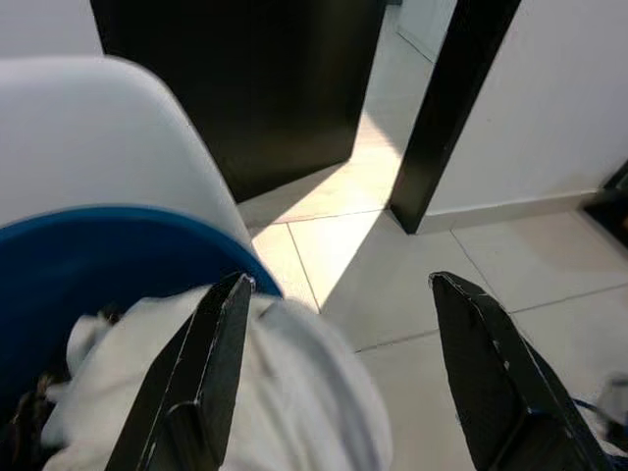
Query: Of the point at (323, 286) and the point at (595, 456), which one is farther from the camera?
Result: The point at (323, 286).
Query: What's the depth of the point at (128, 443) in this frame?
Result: I'd estimate 6.5 cm.
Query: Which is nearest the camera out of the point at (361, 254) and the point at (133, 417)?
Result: The point at (133, 417), I think.
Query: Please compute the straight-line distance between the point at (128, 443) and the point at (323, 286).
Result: Just about 104.8 cm.
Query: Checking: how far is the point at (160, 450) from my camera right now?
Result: Approximately 6.4 cm.
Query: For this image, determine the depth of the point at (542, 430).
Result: The camera is 6.7 cm from the point at (542, 430).
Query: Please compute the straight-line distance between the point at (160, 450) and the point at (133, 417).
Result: ~0.9 cm
